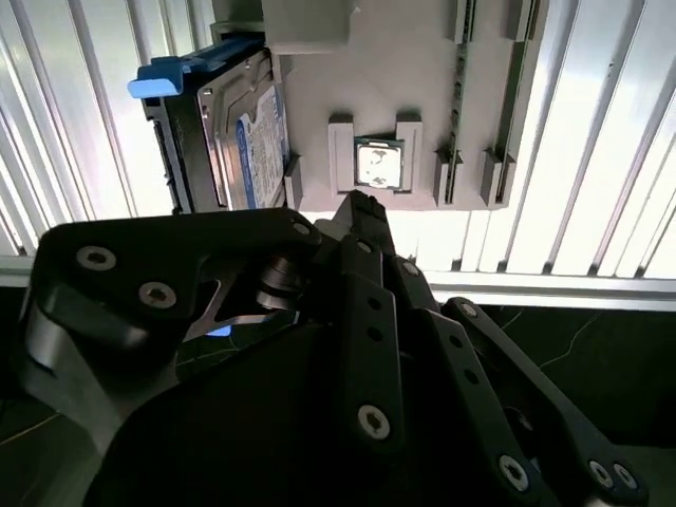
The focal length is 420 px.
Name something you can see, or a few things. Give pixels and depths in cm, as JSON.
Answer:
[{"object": "disk", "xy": [251, 138], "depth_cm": 21.1}, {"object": "grey holder tray", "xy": [423, 63], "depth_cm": 27.4}, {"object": "small square chip", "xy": [379, 163], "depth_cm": 30.3}]

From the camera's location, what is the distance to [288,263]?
0.111 metres

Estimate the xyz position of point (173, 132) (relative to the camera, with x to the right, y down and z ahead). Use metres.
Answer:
(-0.061, -0.045, 0.156)

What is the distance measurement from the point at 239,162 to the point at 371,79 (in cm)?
13.5

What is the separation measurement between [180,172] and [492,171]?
214 millimetres

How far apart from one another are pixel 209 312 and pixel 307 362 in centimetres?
3.1

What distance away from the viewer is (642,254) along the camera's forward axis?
35.1 centimetres

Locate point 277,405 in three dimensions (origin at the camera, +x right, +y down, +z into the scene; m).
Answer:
(-0.010, 0.025, 0.069)

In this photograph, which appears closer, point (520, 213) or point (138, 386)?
point (138, 386)

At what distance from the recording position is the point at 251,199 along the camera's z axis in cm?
21.2

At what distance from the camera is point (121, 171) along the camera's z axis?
335 mm

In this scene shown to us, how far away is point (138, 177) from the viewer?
337 mm

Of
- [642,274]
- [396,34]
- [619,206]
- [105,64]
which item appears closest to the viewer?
[396,34]

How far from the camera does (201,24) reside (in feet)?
0.902

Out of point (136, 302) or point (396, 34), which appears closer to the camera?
point (136, 302)

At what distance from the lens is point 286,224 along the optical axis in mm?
115

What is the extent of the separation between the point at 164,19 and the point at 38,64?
0.101 meters

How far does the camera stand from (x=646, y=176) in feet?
1.029
